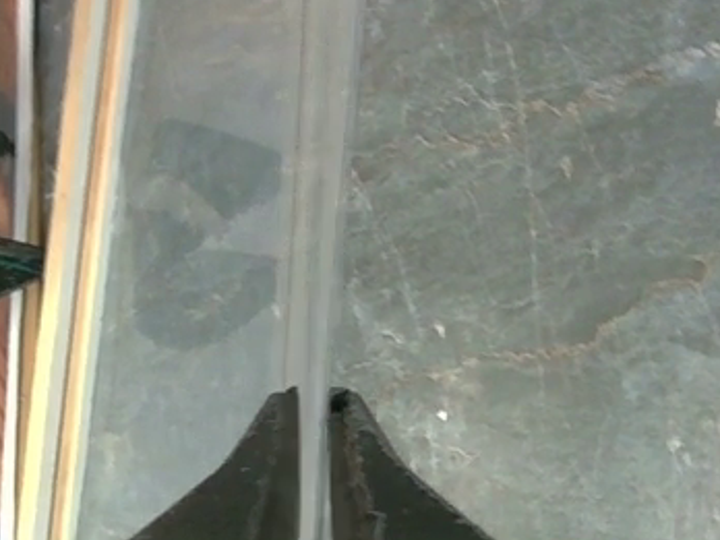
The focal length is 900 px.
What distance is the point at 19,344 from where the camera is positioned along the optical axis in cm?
44.7

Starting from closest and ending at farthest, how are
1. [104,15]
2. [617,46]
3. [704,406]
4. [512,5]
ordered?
[704,406], [617,46], [512,5], [104,15]

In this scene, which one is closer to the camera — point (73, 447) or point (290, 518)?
point (290, 518)

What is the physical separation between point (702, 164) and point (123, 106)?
0.26 meters

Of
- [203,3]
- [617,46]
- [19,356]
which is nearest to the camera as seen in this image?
[617,46]

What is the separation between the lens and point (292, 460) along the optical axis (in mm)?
109

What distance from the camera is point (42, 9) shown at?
45.8 cm

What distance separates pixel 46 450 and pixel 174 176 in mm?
147

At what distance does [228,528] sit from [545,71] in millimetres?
178

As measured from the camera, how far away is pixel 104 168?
0.39 meters

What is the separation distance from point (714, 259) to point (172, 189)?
8.78 inches

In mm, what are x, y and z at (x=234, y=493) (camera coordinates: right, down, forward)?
(-14, 24, 95)

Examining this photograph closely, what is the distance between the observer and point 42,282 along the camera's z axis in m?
0.43

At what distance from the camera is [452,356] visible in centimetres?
25.1

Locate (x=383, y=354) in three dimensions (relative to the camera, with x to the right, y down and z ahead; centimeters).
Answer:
(0.7, 2.6, 26.9)

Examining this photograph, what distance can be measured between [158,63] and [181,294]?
0.325 feet

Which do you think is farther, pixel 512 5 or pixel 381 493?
pixel 512 5

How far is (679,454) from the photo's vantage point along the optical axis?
0.662 ft

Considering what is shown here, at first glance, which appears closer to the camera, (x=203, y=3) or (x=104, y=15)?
(x=203, y=3)

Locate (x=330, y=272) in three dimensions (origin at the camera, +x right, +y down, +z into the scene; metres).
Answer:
(-0.010, 0.001, 0.286)

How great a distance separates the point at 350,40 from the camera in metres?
0.28

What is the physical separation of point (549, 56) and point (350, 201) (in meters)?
0.08

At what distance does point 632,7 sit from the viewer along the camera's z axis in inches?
8.60
